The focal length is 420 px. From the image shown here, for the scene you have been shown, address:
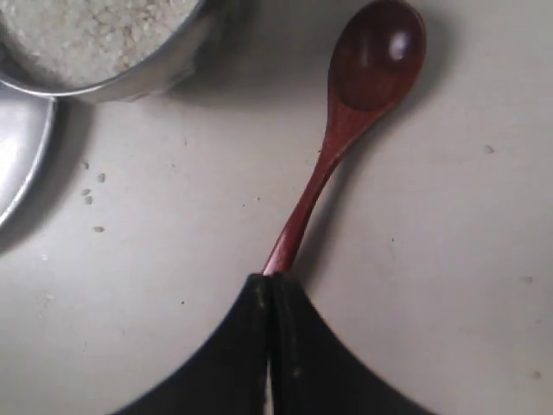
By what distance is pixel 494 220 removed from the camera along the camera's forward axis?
18.3 cm

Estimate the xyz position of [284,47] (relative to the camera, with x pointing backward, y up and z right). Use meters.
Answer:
(-0.217, 0.072, 0.005)

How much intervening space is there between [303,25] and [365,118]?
0.206 feet

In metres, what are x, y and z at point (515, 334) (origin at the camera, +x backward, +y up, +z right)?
(-0.177, -0.059, 0.099)

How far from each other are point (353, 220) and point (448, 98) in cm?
6.9

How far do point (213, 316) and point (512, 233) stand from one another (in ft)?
0.47

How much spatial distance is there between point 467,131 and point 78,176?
20.5 centimetres

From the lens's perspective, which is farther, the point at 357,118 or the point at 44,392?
the point at 44,392

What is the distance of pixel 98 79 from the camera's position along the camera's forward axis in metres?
0.18

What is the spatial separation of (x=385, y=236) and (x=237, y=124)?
0.09 m

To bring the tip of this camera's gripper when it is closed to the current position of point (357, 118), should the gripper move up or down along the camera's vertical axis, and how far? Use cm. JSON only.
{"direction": "up", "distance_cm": 6.4}

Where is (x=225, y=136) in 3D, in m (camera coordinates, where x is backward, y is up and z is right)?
(-0.221, 0.028, -0.026)

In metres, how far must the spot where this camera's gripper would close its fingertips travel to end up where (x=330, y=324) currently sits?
0.09

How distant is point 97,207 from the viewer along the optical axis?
0.781 ft

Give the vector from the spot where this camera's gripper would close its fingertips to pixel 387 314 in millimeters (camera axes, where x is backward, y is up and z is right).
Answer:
(-71, -24, 51)

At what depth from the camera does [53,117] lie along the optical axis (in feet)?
0.79

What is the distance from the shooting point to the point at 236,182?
217 millimetres

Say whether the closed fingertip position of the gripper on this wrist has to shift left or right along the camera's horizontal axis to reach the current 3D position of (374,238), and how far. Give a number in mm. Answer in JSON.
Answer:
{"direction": "right", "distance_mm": 46}

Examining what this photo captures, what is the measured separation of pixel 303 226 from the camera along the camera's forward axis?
196 mm

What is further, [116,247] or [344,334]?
[116,247]

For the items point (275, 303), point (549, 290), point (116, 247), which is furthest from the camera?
point (116, 247)

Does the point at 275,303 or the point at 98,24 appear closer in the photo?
the point at 275,303

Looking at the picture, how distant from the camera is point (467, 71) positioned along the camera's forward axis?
0.19 meters

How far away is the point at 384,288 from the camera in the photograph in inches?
7.57

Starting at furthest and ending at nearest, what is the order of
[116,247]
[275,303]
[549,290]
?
[116,247], [549,290], [275,303]

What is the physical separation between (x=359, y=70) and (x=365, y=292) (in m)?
0.10

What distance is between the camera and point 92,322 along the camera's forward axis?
0.23 meters
